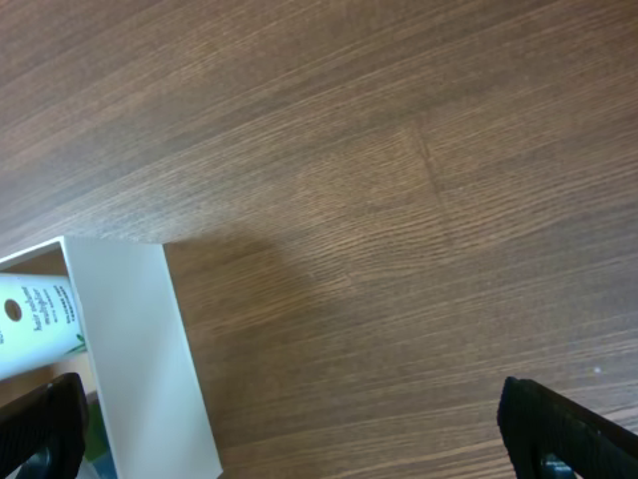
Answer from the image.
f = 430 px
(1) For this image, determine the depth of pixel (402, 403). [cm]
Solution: The depth is 29.9 centimetres.
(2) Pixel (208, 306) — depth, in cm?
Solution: About 33.5 centimetres from the camera.
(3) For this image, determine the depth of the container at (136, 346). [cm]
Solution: I'd estimate 28.0 centimetres.
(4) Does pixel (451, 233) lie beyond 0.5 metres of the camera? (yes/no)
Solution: no
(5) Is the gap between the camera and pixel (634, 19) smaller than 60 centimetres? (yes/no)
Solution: yes
